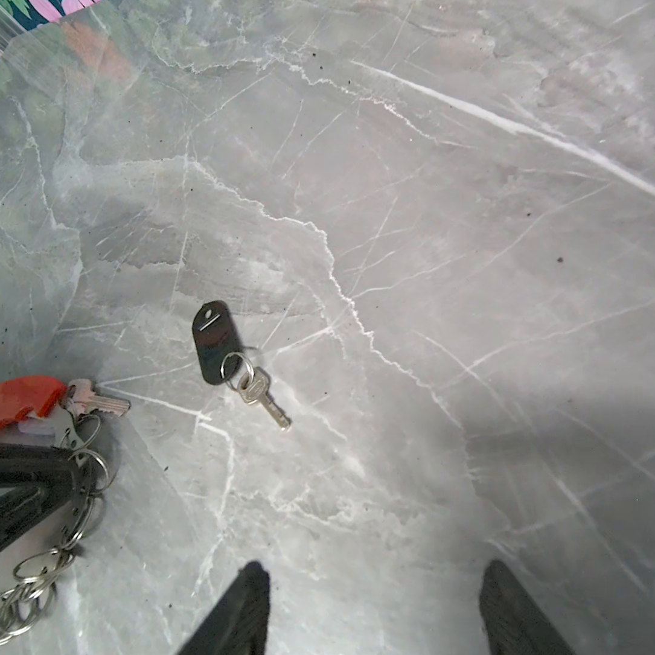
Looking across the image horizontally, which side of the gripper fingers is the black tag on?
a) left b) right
a
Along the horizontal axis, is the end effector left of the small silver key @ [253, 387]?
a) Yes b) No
b
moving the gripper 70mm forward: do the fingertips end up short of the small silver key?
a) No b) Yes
b
